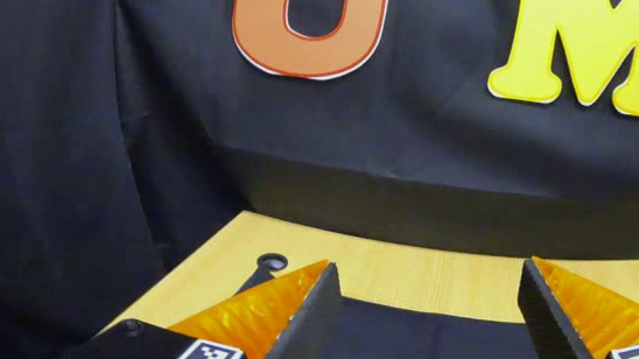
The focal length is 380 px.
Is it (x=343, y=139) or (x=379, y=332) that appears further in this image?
(x=343, y=139)

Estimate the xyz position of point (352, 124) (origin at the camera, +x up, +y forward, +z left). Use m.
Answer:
(0.099, 0.583, -0.052)

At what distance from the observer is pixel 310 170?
0.644 m

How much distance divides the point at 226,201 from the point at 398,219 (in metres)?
0.390

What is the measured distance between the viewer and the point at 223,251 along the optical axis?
0.675 metres

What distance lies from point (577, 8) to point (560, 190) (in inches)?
13.14

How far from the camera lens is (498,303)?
0.520m

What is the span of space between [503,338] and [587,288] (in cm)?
43.4

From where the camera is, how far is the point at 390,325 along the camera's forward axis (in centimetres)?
49.4

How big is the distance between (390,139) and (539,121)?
0.235 meters

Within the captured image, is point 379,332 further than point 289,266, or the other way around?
point 289,266

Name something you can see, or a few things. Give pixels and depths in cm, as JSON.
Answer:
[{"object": "black cloth wall", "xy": [443, 134], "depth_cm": 53.8}]

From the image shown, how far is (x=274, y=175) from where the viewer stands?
691 millimetres

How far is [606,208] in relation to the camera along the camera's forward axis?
0.500 m

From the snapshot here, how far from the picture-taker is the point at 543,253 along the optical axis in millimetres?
602

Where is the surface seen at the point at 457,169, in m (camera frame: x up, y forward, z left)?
(0.015, 0.553, -0.214)

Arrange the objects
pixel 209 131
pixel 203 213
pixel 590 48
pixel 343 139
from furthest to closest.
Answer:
1. pixel 203 213
2. pixel 209 131
3. pixel 343 139
4. pixel 590 48

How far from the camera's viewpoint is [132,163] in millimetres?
757
